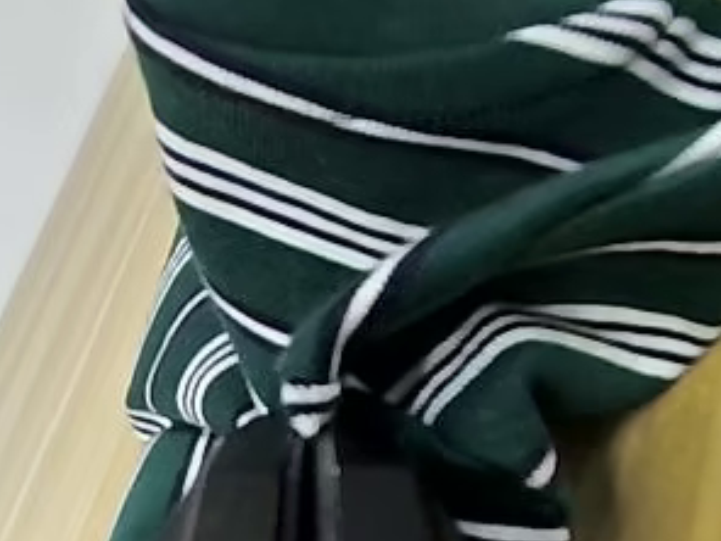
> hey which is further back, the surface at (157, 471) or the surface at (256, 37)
the surface at (157, 471)
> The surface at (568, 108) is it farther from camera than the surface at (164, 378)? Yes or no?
no
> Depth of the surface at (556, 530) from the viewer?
about 3.9 in
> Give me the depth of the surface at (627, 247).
about 4.2 in
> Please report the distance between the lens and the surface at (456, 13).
about 4.5 in
